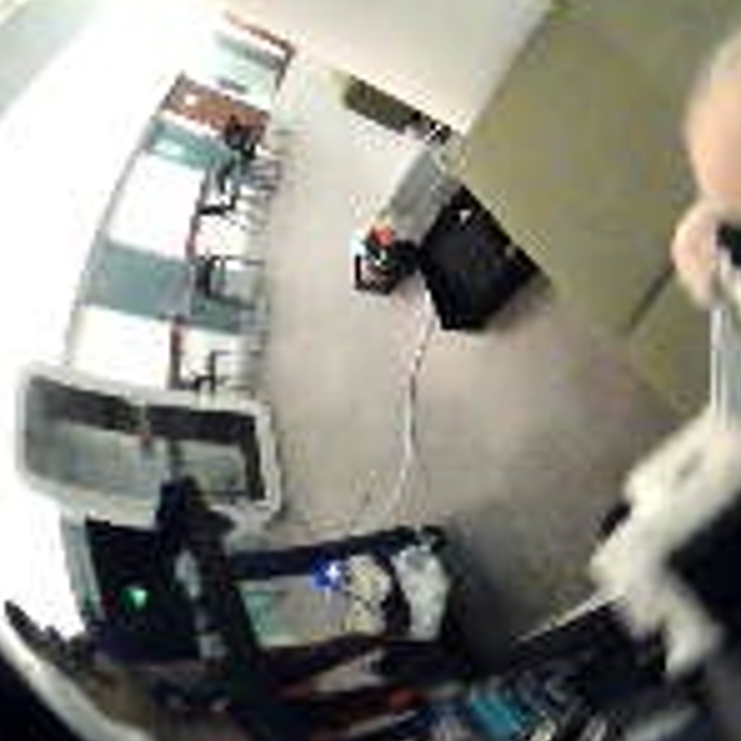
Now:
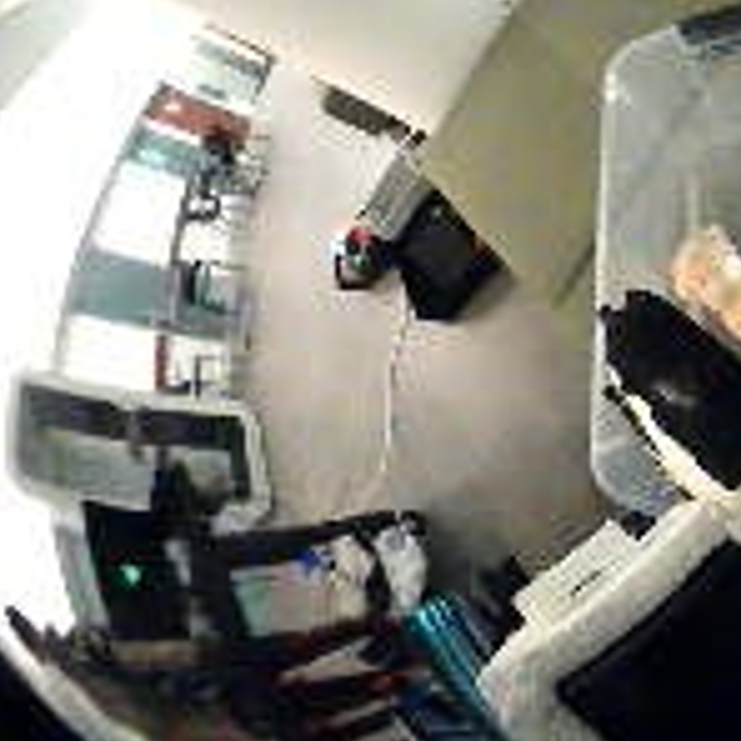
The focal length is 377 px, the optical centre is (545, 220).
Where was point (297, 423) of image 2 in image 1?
[313, 428]
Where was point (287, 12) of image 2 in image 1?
[314, 2]
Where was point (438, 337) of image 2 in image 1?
[464, 346]
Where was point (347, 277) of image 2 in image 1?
[368, 279]
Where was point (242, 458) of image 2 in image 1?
[256, 458]
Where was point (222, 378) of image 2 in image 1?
[237, 374]
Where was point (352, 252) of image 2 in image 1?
[373, 253]
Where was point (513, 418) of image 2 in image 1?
[544, 436]
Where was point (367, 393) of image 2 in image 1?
[387, 400]
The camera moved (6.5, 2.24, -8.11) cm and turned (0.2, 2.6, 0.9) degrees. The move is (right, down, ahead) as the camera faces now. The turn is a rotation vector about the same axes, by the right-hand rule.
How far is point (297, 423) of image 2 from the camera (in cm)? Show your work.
Same point in image 1: (313, 428)
Lens distortion: too large to triangulate
Depth: about 204.0 cm
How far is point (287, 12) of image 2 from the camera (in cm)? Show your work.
Same point in image 1: (314, 2)
Lens distortion: too large to triangulate
Depth: about 71.5 cm
